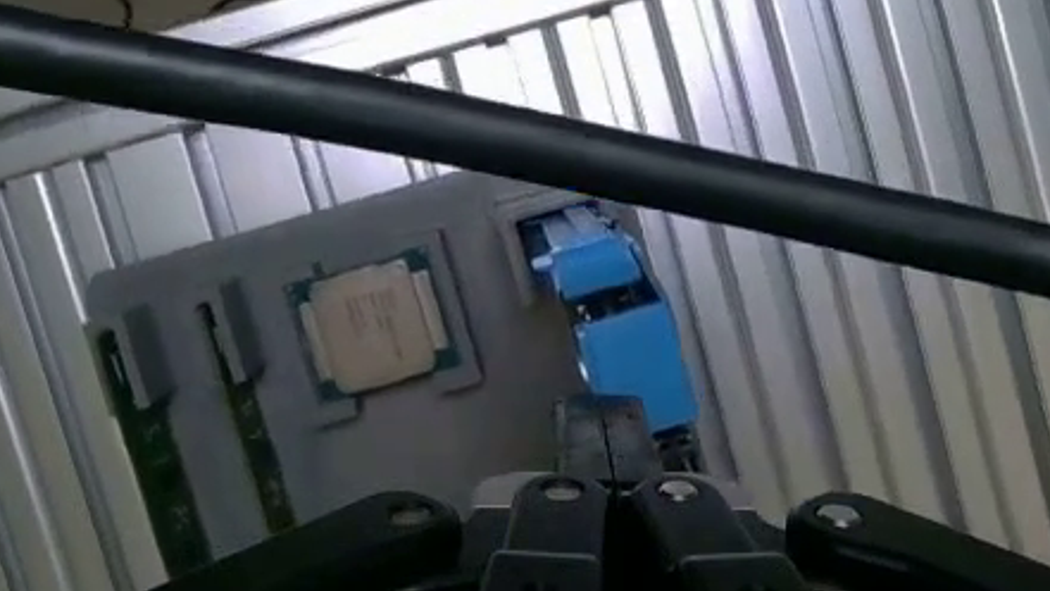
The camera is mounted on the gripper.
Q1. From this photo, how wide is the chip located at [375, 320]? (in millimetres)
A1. It's about 48 mm across.

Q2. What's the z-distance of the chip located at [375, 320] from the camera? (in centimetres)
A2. Estimated at 33.3 cm.

